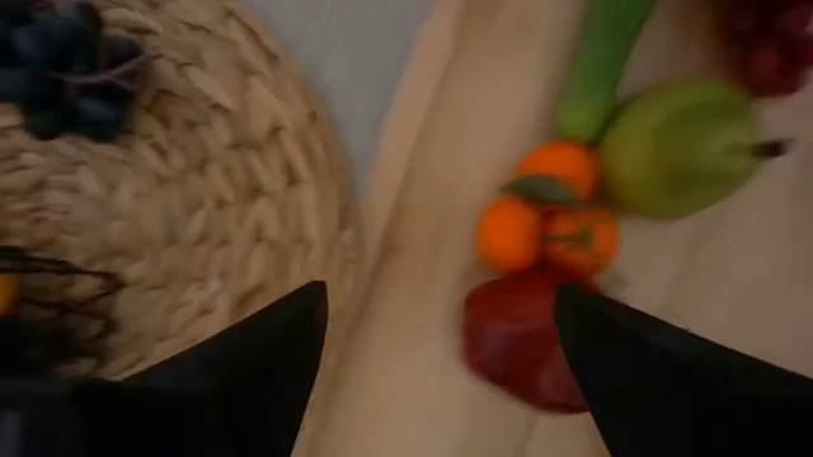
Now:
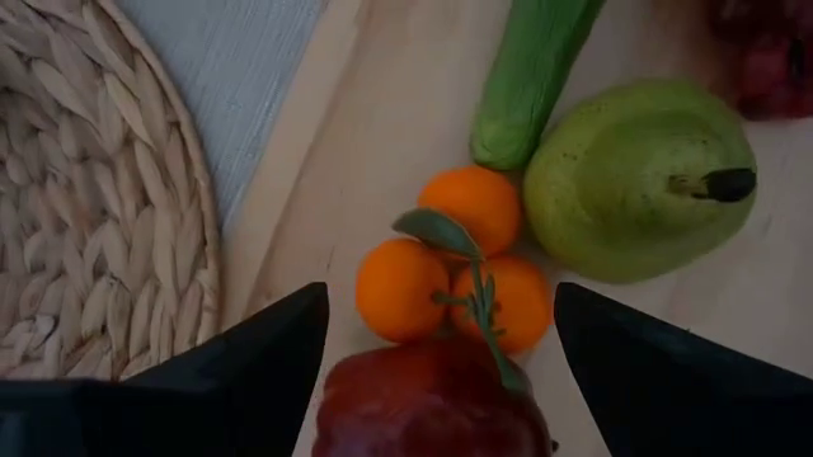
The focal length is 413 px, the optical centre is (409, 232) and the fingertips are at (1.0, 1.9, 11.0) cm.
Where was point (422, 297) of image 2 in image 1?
[531, 237]
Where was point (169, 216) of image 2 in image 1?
[314, 189]
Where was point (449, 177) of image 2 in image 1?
[545, 150]
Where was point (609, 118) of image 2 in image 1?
[670, 107]
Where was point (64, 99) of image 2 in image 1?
[218, 98]
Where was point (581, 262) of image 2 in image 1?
[647, 205]
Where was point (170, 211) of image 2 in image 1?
[315, 185]
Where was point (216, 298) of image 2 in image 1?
[357, 252]
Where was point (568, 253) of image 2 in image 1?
[639, 199]
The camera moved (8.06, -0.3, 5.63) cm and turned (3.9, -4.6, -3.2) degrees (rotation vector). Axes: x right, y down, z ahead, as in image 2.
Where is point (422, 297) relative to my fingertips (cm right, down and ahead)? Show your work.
In image 1: (531, 237)
Lens distortion: small
Corrected for the turn = (531, 237) rotated by (-3.9, 4.6, 3.2) degrees = (567, 274)
Disparity in x = 567 − 422 = 145 px
Pixels from centre = 567 − 409 = 158 px
Depth = (focal length × move right − pixels from centre × move ahead) / disparity = (413 × 8.06 − 158 × 5.63) / 145 = (3328.78 − 889.54) / 145 = 2439.24 / 145 = 16.8 cm
Right of the camera = (x − centre x) × depth / focal length = (422 − 409) × 16.8 / 413 = 0.5 cm
Down from the camera = (y − centre y) × depth / focal length = (297 − 232) × 16.8 / 413 = 2.6 cm
Offset = (right, down, depth) − fingertips = (0.5, 2.6, 16.8) − (1.0, 1.9, 11.0) = (-0.5, 0.7, 5.8) cm
Between the fingers? no
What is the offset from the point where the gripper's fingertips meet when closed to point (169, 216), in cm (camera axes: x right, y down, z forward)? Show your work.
In image 1: (314, 189)
Lens distortion: small
Corrected for the turn = (314, 189) rotated by (-3.9, 4.6, 3.2) degrees = (350, 213)
Disparity in x = 350 − 169 = 181 px
Pixels from centre = 350 − 409 = -59 px
Depth = (focal length × move right − pixels from centre × move ahead) / disparity = (413 × 8.06 − (-59) × 5.63) / 181 = (3328.78 − (-332.17)) / 181 = 3660.95 / 181 = 20.2 cm
Right of the camera = (x − centre x) × depth / focal length = (169 − 409) × 20.2 / 413 = -11.7 cm
Down from the camera = (y − centre y) × depth / focal length = (216 − 232) × 20.2 / 413 = -0.8 cm
Offset = (right, down, depth) − fingertips = (-11.7, -0.8, 20.2) − (1.0, 1.9, 11.0) = (-12.7, -2.7, 9.2) cm
Between the fingers? no
